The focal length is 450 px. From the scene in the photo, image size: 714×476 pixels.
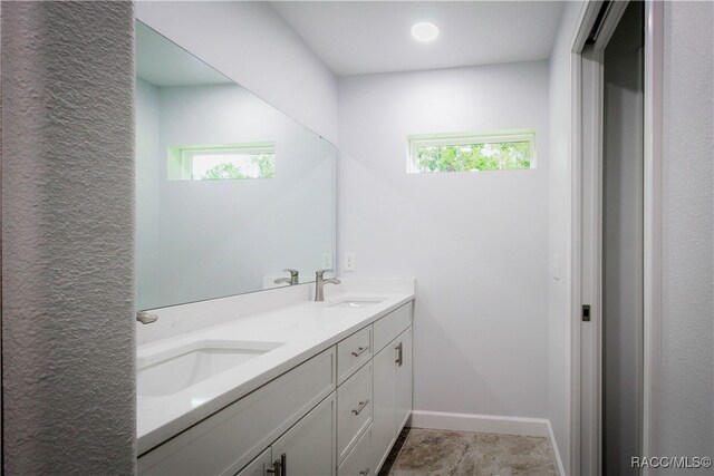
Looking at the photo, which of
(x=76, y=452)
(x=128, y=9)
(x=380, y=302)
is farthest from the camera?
(x=380, y=302)

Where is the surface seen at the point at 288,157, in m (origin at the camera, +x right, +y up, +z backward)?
(-0.37, 0.44, -2.43)

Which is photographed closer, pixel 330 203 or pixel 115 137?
pixel 115 137

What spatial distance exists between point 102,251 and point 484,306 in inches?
107

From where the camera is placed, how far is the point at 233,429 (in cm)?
93

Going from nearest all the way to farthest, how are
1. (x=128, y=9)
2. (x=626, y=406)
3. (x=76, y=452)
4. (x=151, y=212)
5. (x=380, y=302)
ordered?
(x=76, y=452)
(x=128, y=9)
(x=151, y=212)
(x=626, y=406)
(x=380, y=302)

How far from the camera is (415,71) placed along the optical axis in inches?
120

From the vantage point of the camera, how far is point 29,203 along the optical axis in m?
0.39

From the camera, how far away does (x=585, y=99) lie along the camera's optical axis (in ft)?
6.24

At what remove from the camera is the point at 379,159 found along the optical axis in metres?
3.11

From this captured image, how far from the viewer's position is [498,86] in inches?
115

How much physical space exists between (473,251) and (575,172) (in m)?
1.10

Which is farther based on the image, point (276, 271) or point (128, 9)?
point (276, 271)

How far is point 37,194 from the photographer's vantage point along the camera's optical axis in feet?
1.27

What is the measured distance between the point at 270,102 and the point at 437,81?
1295 mm

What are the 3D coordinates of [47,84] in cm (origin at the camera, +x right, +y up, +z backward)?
(-27, 14, -39)

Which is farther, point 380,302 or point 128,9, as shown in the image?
point 380,302

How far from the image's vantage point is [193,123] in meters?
1.65

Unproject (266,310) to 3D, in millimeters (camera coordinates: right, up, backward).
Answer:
(-441, -352, -2174)

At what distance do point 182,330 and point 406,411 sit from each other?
5.69ft

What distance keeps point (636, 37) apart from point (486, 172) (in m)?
1.10

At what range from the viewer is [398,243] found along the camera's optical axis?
10.0ft

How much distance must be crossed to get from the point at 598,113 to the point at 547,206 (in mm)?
1019
